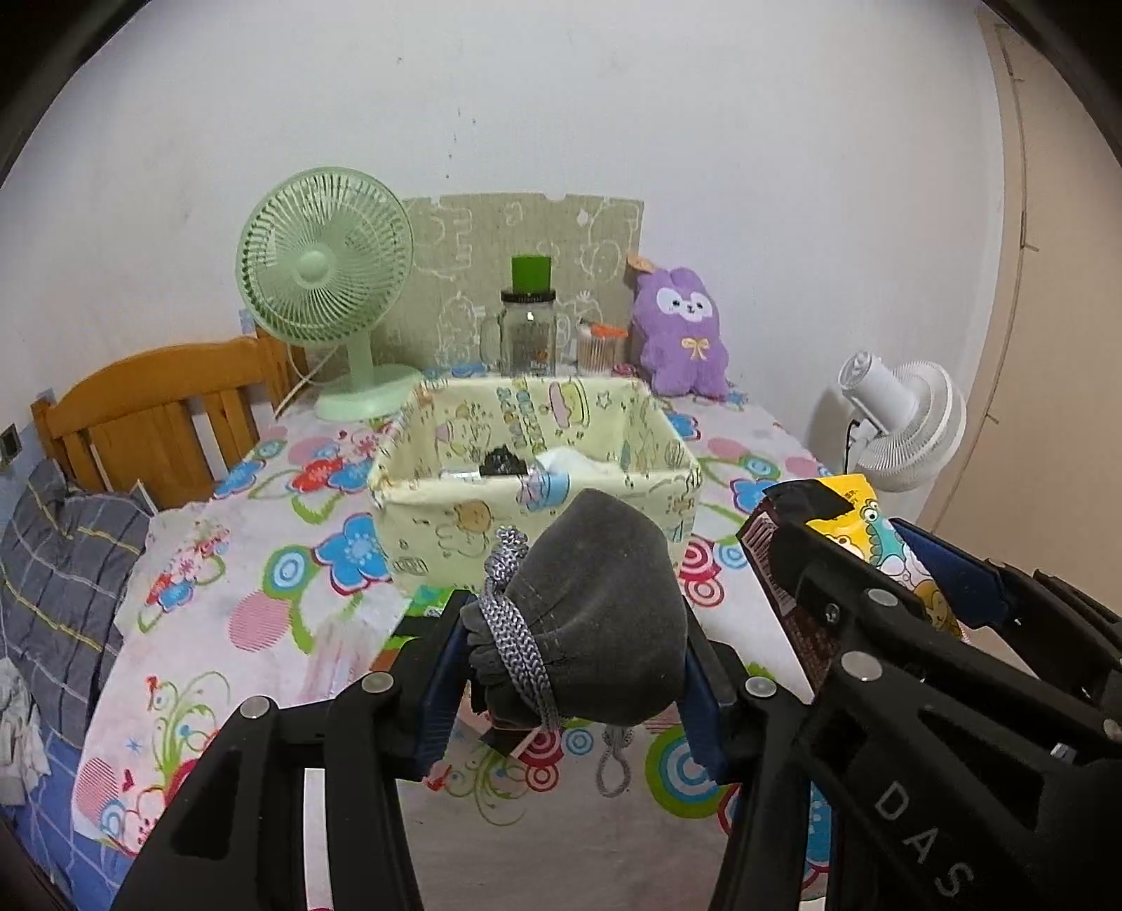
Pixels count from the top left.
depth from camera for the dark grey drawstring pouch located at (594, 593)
Approx. 94 mm
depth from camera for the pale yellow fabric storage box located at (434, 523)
Approx. 233 mm
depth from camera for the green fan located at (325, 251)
Approx. 345 mm
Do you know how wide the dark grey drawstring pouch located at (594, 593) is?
Approx. 50 mm
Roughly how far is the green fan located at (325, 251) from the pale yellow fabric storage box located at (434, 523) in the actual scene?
Approx. 337 mm
